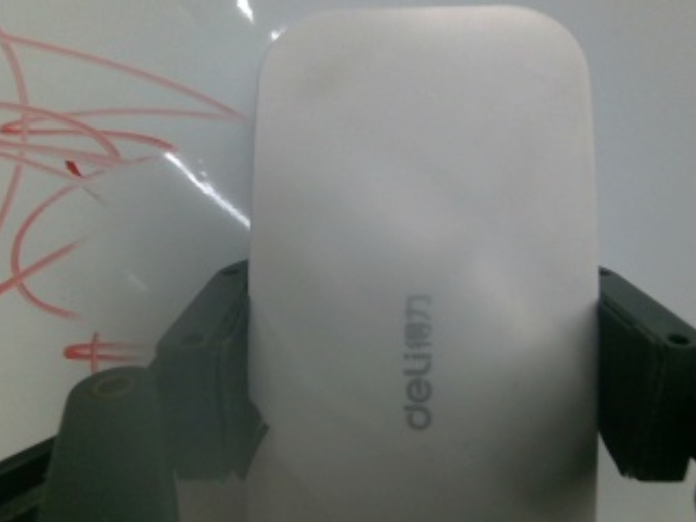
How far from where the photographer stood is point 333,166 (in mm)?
79

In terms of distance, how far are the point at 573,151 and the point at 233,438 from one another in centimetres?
7.2

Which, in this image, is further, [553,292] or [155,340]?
[155,340]

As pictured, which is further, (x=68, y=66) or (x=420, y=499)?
(x=68, y=66)

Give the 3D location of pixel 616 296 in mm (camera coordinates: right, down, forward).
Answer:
(44, 6, 76)

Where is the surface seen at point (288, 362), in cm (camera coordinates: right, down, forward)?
(-1.0, 1.7, 7.8)

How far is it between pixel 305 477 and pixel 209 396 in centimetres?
2.3

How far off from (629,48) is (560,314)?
0.256ft

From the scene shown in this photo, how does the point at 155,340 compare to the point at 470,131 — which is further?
the point at 155,340

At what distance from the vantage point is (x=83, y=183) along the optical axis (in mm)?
116

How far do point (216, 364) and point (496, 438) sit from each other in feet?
0.148

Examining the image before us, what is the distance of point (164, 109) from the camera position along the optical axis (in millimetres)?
115

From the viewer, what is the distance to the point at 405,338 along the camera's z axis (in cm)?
7.6

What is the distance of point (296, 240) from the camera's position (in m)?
0.079

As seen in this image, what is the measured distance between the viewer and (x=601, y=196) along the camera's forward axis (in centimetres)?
11.4

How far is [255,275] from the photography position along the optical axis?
0.080 meters

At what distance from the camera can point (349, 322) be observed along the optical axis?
7.7 centimetres

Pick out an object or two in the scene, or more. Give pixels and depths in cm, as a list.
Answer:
- white eraser (427, 270): 7.6 cm
